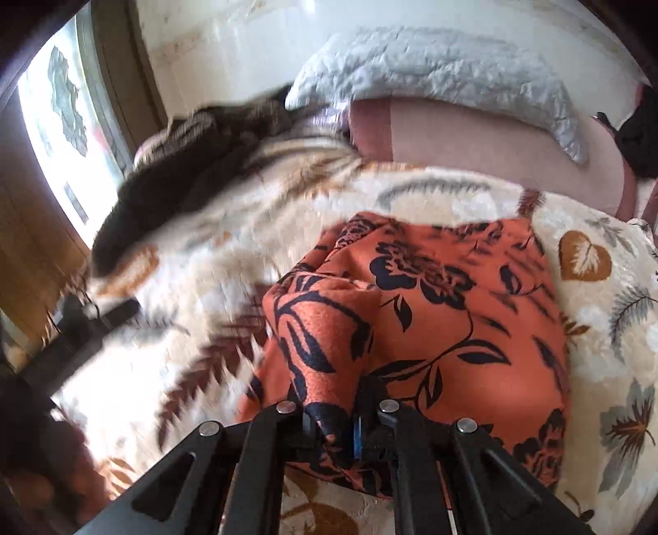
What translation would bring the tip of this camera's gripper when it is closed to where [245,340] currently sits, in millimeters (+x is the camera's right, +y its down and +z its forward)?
(-86, 12, 102)

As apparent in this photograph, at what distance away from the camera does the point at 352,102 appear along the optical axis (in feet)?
1.555

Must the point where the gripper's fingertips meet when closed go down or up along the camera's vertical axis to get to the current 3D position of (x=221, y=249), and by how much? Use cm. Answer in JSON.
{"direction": "up", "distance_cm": 9.0}

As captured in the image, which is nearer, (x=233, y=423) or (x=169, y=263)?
(x=233, y=423)

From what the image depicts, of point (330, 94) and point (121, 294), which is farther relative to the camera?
point (330, 94)

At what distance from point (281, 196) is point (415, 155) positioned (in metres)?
0.303

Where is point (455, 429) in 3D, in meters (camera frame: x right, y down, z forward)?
(0.038, 0.043, 0.064)

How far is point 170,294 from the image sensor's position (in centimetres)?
28.2

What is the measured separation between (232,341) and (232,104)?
1.877 ft

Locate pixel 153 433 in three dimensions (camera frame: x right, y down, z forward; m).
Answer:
(-0.174, 0.137, 0.169)

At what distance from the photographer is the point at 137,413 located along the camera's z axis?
181 millimetres

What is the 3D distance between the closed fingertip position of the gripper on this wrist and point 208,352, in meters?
0.155

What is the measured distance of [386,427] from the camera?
0.241 ft

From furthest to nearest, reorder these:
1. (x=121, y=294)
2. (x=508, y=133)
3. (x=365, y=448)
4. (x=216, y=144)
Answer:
(x=216, y=144) → (x=508, y=133) → (x=121, y=294) → (x=365, y=448)

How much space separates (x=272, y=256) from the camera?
30.6 cm

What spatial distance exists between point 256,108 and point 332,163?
0.248m

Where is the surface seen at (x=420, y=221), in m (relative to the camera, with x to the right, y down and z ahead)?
(0.118, -0.095, 0.323)

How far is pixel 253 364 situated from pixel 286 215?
0.752ft

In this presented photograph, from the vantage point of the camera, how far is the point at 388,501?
13.1 cm

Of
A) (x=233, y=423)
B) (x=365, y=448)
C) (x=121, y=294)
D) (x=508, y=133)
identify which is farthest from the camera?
(x=508, y=133)

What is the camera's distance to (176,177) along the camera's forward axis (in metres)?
0.393

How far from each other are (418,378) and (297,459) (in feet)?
0.277

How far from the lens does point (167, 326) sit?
0.811 ft

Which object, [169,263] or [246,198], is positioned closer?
[169,263]

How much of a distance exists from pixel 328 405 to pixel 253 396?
0.118 m

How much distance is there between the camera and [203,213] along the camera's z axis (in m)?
0.411

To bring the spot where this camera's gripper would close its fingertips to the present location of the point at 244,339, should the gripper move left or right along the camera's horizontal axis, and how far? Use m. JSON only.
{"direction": "left", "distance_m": 0.087}
